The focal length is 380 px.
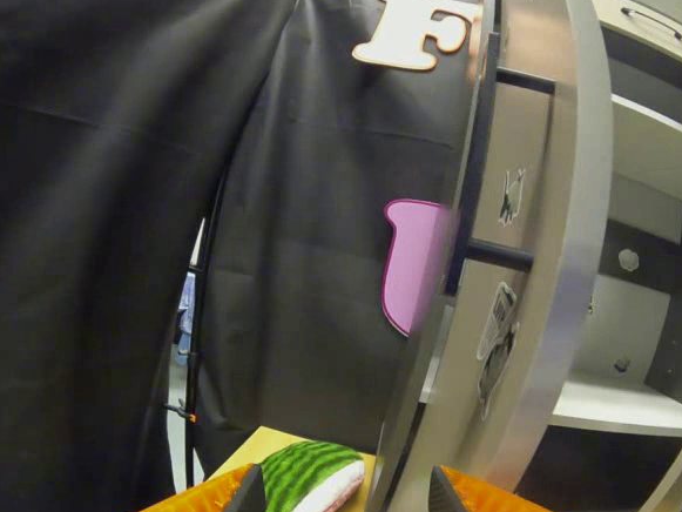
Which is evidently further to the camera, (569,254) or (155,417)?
(155,417)

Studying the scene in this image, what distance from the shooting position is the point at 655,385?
1.558 feet

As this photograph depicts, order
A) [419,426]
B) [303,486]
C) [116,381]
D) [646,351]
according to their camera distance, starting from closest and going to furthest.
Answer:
[419,426]
[303,486]
[116,381]
[646,351]

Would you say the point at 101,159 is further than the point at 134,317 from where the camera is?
No

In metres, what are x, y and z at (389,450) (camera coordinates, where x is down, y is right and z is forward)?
(0.223, 0.048, 0.332)

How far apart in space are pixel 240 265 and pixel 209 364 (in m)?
0.218

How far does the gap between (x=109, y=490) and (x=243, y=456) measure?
26.3cm

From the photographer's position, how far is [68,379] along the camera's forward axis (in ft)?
1.247

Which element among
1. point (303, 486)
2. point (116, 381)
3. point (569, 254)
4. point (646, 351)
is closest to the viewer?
point (569, 254)

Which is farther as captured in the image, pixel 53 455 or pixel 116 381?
pixel 116 381

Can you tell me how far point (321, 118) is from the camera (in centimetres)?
70.2

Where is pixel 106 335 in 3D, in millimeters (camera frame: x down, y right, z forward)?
(114, -334, 446)

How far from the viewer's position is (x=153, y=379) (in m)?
0.537

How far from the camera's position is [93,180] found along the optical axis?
0.403 m

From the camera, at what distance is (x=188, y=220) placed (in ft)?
1.899

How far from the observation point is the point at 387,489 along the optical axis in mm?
320

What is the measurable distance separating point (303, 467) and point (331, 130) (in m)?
0.650

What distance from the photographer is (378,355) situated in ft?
2.180

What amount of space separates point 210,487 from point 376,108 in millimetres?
728

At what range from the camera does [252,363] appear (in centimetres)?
68.4

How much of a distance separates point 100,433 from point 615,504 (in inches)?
31.89

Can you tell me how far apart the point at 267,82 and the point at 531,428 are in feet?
2.600

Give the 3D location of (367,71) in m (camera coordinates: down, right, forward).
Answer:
(-0.439, 0.050, 0.691)
